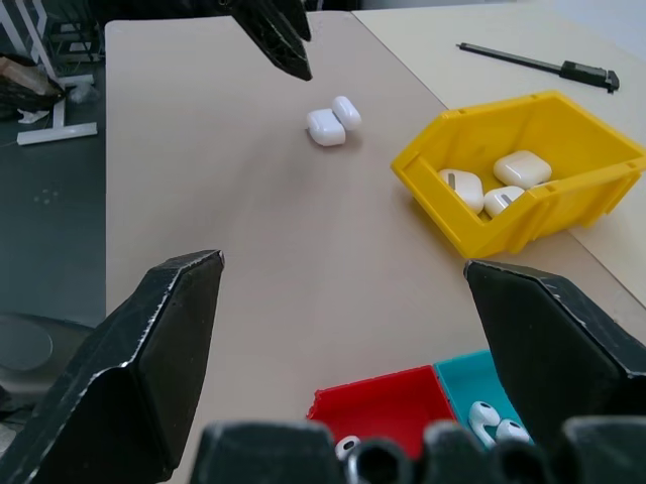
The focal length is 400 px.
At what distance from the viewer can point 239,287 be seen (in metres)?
0.28

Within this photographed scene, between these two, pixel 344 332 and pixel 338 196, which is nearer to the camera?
pixel 344 332

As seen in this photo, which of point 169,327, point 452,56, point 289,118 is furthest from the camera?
point 452,56

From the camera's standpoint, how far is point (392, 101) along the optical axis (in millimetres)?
474

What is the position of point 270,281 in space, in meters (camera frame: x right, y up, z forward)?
(-0.035, -0.030, 0.290)

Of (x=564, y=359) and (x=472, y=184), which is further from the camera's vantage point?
(x=472, y=184)

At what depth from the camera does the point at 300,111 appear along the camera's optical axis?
1.462 ft

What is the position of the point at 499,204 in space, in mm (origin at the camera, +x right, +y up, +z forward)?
(151, 30, 330)

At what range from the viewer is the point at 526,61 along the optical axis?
57.0 cm

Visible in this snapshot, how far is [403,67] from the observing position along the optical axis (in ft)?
1.76

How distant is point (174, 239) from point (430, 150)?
0.726ft

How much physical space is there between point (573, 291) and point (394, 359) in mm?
195

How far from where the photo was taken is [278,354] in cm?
25.2

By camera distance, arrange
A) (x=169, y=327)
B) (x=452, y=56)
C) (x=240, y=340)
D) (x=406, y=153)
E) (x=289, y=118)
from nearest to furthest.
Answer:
(x=169, y=327), (x=240, y=340), (x=406, y=153), (x=289, y=118), (x=452, y=56)

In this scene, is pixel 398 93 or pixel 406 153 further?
pixel 398 93

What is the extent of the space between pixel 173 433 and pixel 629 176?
0.35 meters

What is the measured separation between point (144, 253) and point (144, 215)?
42 mm

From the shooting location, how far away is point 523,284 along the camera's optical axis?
77 millimetres

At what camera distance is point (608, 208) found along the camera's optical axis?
1.044ft

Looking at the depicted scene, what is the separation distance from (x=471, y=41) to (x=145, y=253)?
582 mm

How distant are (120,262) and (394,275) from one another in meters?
0.20

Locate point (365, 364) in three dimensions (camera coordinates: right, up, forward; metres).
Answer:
(0.030, -0.078, 0.251)

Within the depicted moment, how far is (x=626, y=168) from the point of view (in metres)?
0.29
